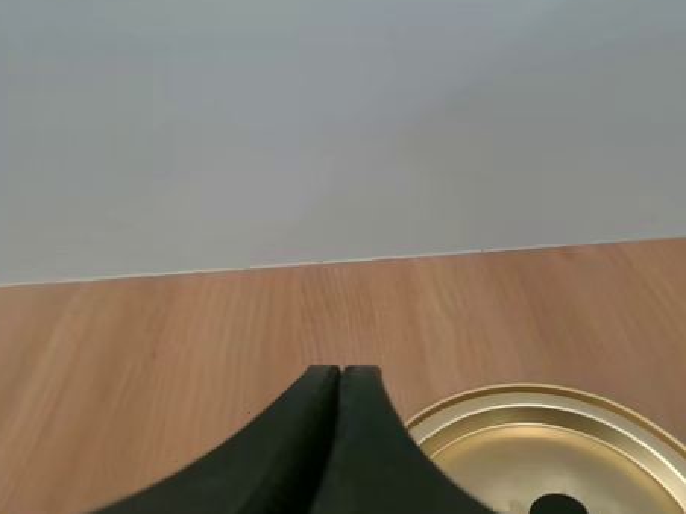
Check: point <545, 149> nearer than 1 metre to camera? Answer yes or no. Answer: Yes
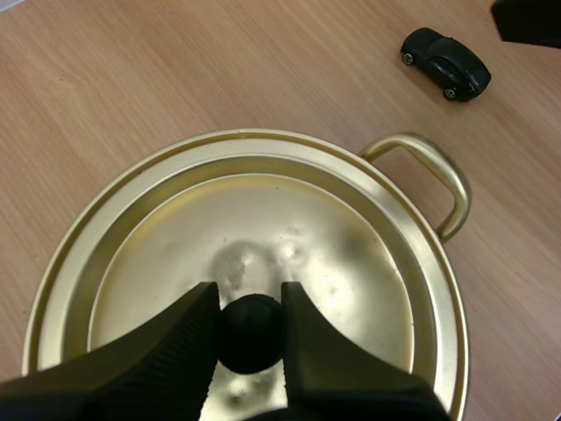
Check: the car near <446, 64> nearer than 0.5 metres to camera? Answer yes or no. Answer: Yes
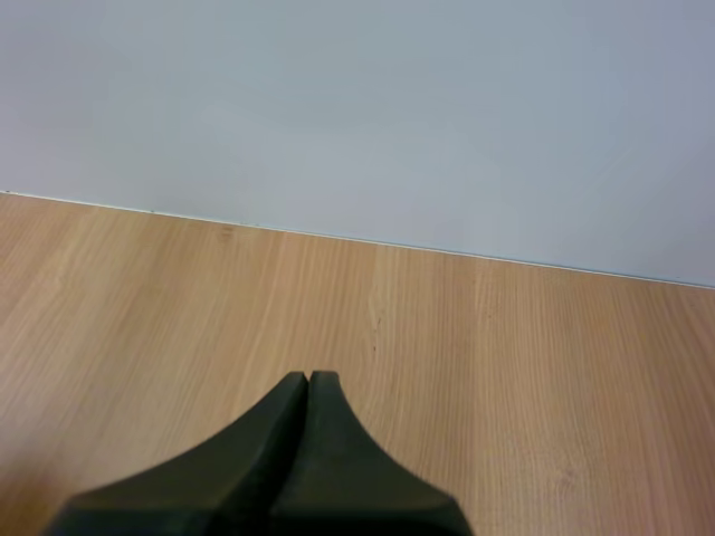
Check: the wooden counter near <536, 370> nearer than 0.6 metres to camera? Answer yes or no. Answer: Yes
